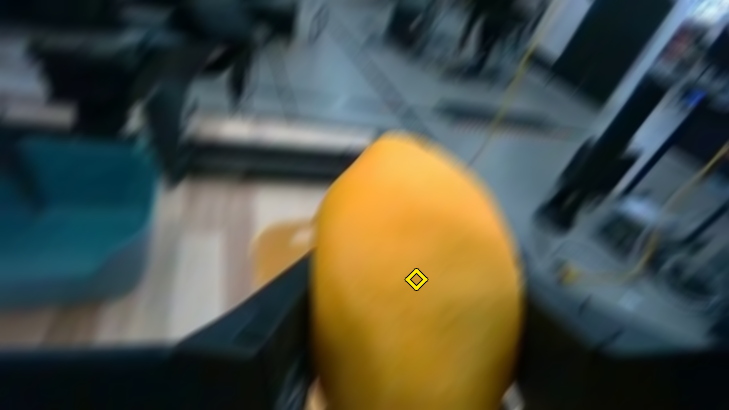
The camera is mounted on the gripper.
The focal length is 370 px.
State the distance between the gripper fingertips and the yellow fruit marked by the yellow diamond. about 3.3 cm
